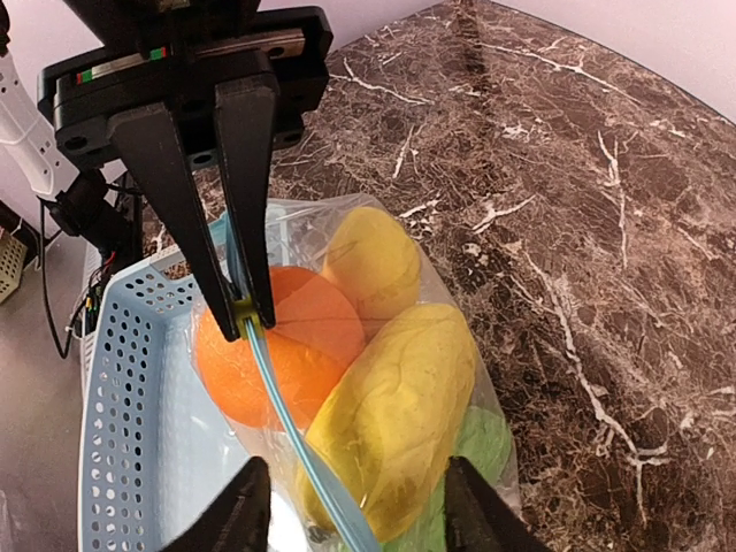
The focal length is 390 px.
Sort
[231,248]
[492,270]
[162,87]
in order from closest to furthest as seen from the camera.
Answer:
1. [162,87]
2. [231,248]
3. [492,270]

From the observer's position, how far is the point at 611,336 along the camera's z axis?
24.9cm

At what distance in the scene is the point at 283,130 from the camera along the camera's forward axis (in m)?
0.15

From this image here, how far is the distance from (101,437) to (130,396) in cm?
5.4

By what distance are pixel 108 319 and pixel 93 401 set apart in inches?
3.24

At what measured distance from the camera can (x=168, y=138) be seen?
0.10 m

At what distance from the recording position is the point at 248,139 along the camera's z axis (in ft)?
0.36

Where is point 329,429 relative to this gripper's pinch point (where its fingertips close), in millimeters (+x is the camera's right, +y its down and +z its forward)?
(-9, -4, 23)

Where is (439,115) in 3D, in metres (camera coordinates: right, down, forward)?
(0.098, -0.191, 0.433)

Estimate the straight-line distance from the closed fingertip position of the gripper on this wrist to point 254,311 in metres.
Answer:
0.06

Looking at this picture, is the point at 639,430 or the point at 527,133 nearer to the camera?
the point at 639,430

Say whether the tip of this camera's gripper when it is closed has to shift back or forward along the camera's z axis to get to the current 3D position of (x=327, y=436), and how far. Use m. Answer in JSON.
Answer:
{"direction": "forward", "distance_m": 0.021}

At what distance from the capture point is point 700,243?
0.25m

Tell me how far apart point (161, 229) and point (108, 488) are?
356mm

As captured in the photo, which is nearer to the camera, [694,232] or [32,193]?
[694,232]

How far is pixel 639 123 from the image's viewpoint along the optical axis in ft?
1.09

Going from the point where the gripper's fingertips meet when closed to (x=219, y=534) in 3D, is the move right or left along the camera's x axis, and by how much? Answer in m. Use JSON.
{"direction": "left", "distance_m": 0.026}

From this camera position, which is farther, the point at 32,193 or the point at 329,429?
the point at 32,193

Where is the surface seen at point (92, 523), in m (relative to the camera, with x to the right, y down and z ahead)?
(-0.212, 0.198, 0.223)

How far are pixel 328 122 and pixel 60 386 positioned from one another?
0.51m

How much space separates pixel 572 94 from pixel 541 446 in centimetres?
38.8

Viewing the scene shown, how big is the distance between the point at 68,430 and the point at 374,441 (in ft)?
1.54

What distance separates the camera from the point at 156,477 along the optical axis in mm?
291

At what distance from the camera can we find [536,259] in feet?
0.99

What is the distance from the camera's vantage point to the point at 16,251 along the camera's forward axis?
2.026 ft

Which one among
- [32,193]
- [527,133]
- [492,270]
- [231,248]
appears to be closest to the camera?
[231,248]

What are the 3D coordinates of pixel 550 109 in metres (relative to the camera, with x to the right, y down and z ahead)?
(0.219, -0.190, 0.384)
